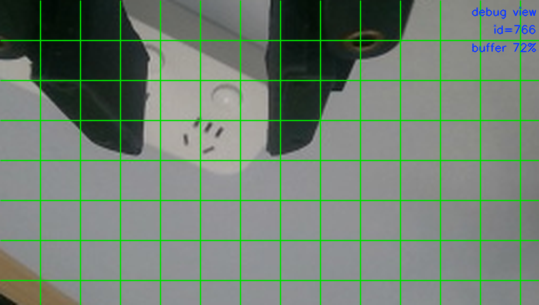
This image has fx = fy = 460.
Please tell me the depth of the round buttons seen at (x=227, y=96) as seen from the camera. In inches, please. The z-distance from the camera to the round buttons seen at (x=227, y=96) is 9 inches.
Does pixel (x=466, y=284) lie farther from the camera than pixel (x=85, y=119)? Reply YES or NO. YES
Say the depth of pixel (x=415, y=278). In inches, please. By my estimate, pixel (x=415, y=278) is 15 inches from the camera.
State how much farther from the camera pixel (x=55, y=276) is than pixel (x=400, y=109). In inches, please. The difference in camera distance, pixel (x=55, y=276) minus pixel (x=400, y=109), is 5 inches.
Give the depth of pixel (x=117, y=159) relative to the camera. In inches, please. In this image, the depth of pixel (x=117, y=159) is roughly 12 inches.
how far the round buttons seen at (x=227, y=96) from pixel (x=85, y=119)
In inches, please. The Euclidean distance from the round buttons seen at (x=227, y=96) to pixel (x=85, y=119) measures 5 inches.
